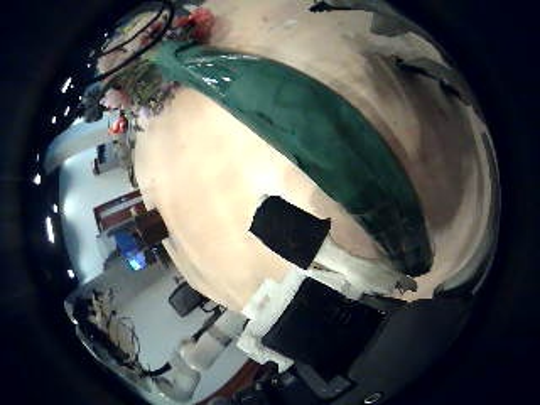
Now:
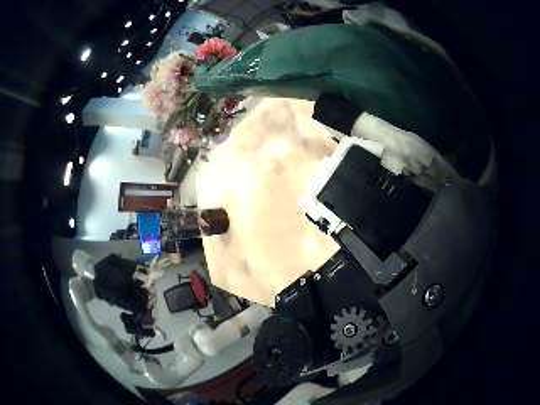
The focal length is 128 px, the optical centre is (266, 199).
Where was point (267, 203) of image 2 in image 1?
[173, 192]
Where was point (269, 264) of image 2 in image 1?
[210, 272]
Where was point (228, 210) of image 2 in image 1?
[158, 209]
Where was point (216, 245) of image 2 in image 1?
[171, 250]
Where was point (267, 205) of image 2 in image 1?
[174, 195]
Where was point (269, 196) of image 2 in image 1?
[171, 181]
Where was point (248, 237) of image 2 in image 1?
[181, 240]
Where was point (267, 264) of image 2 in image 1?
[209, 272]
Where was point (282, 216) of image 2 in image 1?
[190, 209]
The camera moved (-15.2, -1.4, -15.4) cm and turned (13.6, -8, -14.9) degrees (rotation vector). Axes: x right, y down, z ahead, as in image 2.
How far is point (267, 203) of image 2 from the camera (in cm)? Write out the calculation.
In image 1: (173, 192)
Lens distortion: too large to triangulate
Depth by eye ≈ 39.6 cm
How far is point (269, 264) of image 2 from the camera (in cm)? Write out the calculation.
In image 1: (210, 272)
Lens distortion: too large to triangulate
Depth by eye ≈ 38.8 cm
